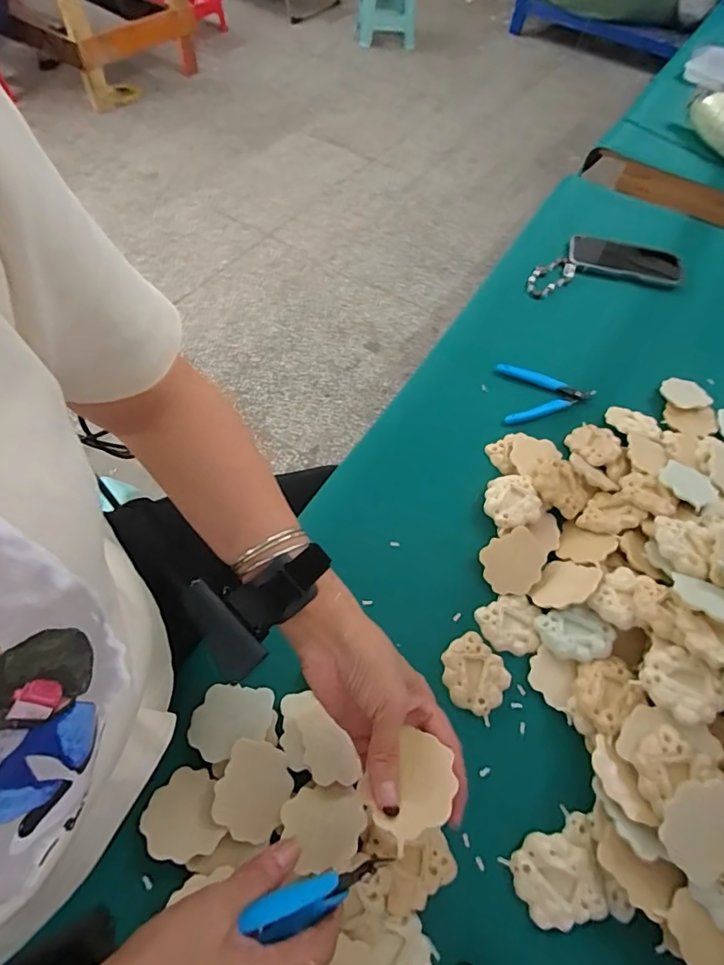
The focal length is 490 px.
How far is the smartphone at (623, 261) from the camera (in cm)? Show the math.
Edges: (567, 250), (681, 273)
Real size parallel to the image plane ≈ 18.5 cm
Apparent size = √((681 - 567)² + (273 - 250)²) = 116 px
Distance from the camera = focal length × real size / apparent size = 490 × 18.5 / 116 = 78.1 cm
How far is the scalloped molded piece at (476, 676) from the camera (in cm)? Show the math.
Edges: (446, 649), (500, 705)
Real size parallel to the image plane ≈ 7.1 cm
Apparent size = √((500 - 446)² + (705 - 649)²) = 78 px
Distance from the camera = focal length × real size / apparent size = 490 × 7.1 / 78 = 44.6 cm
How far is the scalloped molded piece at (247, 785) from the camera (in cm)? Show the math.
Edges: (271, 743), (233, 839)
Real size parallel to the image plane ≈ 7.8 cm
Apparent size = √((271 - 233)² + (839 - 743)²) = 103 px
Distance from the camera = focal length × real size / apparent size = 490 × 7.8 / 103 = 37.1 cm
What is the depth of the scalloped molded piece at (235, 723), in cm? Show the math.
Edges: (189, 723), (276, 723)
Real size parallel to the image plane ≈ 7.1 cm
Apparent size = 276 - 189 = 87 px
Distance from the camera = focal length × real size / apparent size = 490 × 7.1 / 87 = 40.0 cm
